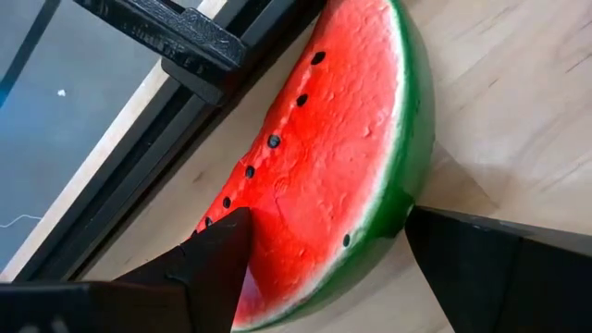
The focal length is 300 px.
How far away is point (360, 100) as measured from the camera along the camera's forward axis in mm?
86

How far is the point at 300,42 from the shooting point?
115 mm

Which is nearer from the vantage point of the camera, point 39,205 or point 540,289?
point 540,289

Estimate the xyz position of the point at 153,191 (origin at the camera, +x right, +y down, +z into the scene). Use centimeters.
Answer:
(-7.4, 1.2, 14.7)

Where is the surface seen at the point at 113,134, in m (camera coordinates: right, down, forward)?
(-0.092, -0.015, 0.144)

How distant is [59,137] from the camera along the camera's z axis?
6.39 inches

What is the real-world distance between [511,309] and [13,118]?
24.2 centimetres

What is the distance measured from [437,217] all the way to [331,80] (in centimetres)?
5.2

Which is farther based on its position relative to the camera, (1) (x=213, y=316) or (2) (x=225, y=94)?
(2) (x=225, y=94)

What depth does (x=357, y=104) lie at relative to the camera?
0.09m

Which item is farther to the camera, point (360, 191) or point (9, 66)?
point (9, 66)

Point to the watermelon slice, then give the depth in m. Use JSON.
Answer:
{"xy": [342, 157], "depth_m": 0.087}

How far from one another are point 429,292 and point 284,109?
0.284 feet

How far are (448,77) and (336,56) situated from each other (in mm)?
40

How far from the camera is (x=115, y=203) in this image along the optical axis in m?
0.15

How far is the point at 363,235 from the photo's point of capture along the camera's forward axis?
3.17 inches

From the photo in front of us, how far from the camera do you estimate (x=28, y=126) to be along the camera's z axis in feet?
0.55

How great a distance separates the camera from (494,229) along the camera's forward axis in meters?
0.07
